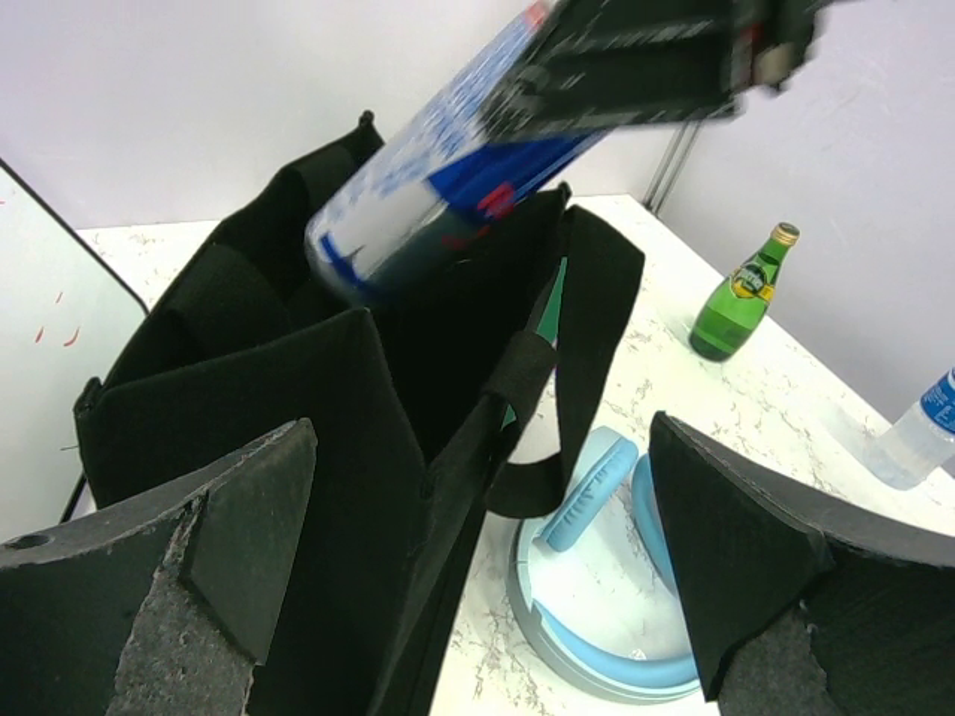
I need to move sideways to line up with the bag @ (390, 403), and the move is 3.3 cm left.
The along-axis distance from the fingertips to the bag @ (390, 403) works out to 4.2 cm.
